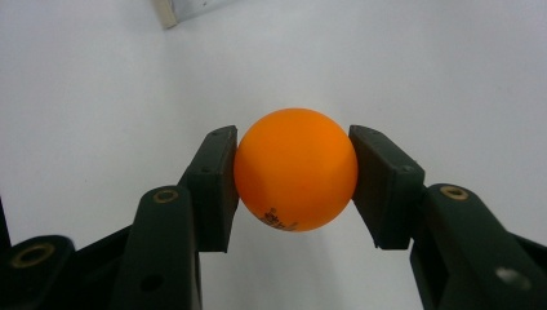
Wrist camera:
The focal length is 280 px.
### Work out how far pixel [115, 217] is from the camera's viewpoint.
201 mm

### Judging from the image, how far is pixel [196, 35] from pixel [287, 60]?
70 mm

### Let me know the depth of pixel [207, 225].
80 mm

